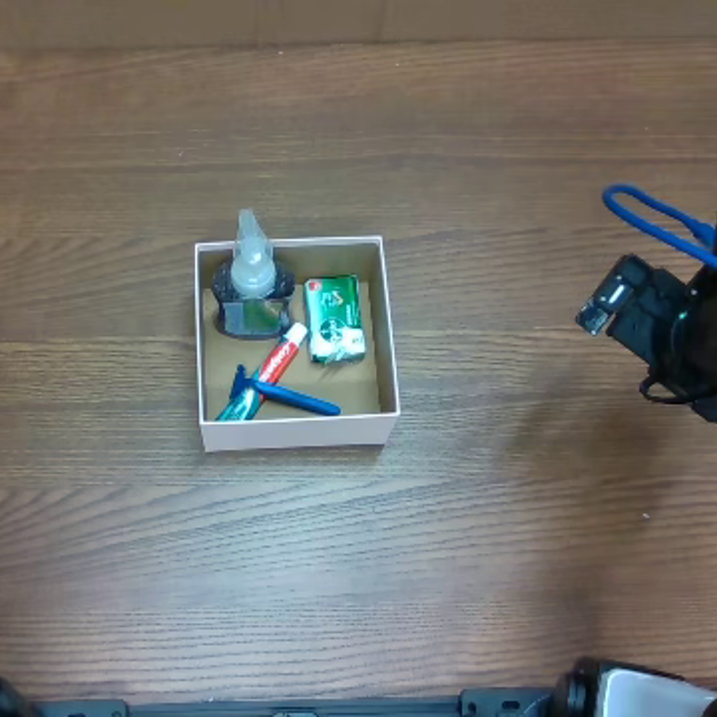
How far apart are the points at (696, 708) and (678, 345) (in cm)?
25.0
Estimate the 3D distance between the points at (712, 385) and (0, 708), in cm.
59.9
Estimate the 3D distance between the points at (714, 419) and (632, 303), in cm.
11.9
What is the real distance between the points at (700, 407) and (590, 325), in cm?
10.4
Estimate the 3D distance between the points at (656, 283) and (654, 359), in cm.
5.8
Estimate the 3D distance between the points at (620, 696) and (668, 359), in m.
0.247
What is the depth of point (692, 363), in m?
0.657
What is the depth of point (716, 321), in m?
0.555
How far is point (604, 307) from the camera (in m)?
0.723
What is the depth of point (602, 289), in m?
0.723
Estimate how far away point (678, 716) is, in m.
0.562
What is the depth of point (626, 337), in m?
0.702
